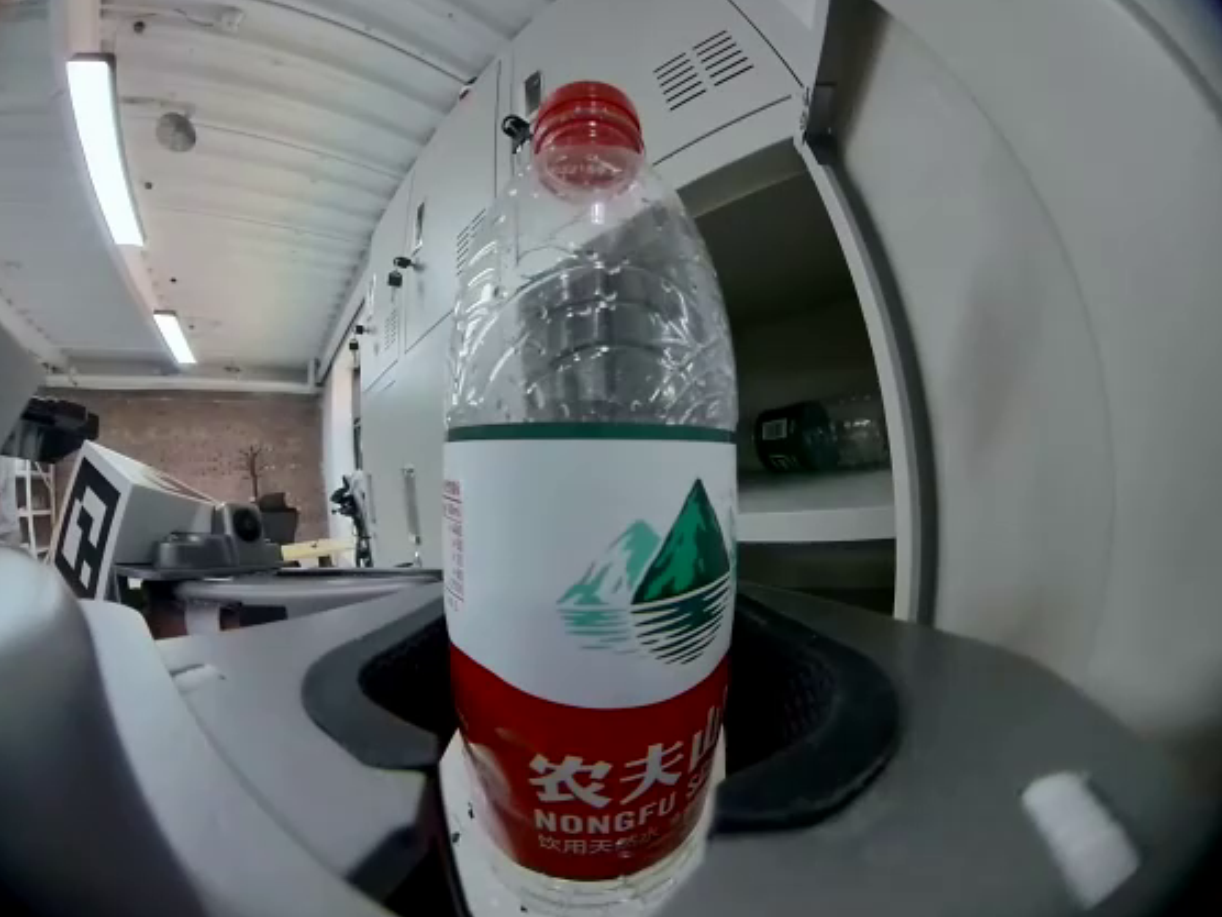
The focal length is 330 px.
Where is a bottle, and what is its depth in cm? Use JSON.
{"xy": [594, 388], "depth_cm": 5.9}
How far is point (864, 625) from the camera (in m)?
0.053
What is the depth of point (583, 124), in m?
0.087
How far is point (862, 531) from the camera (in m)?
0.161
